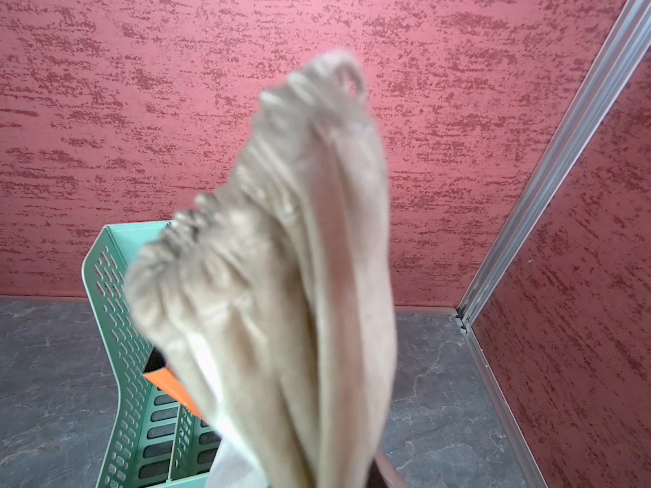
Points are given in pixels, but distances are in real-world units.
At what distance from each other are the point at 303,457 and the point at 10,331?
2.629ft

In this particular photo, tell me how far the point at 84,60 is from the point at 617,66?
720mm

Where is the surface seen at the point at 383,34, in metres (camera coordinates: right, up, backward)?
(0.075, 0.254, -0.352)

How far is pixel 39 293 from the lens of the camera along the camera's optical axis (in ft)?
2.06

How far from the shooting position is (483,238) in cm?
58.0

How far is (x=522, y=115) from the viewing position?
429mm

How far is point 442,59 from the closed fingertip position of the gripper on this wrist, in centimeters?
43.0

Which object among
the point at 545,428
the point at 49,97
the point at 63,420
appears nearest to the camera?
the point at 49,97

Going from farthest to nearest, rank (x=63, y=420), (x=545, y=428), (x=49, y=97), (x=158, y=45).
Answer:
1. (x=545, y=428)
2. (x=63, y=420)
3. (x=49, y=97)
4. (x=158, y=45)

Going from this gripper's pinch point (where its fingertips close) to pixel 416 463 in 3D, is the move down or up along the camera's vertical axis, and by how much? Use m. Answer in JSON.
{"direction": "down", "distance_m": 0.281}

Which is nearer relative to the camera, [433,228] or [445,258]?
[433,228]

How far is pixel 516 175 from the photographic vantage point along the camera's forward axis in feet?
1.62

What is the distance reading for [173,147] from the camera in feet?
1.42

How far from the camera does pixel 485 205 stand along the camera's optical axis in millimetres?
530

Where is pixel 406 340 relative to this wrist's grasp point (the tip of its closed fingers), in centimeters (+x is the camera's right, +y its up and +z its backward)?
(17.9, -15.0, -51.3)

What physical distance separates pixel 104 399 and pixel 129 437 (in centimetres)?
11.4

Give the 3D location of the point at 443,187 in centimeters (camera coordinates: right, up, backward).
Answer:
(21.5, 9.6, -49.9)

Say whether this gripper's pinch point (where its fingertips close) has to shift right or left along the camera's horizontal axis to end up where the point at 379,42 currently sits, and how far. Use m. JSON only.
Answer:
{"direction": "right", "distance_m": 0.072}

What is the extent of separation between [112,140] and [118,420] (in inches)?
15.15

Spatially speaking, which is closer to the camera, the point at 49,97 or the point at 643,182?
the point at 643,182

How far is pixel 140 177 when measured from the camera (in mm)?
463

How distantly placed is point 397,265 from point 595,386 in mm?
350

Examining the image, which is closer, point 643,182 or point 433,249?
point 643,182

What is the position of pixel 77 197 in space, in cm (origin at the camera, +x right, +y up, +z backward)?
(-44.3, 7.7, -48.3)

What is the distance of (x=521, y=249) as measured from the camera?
551 mm

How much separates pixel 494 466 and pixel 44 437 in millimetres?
721

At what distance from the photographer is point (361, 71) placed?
14.76 inches
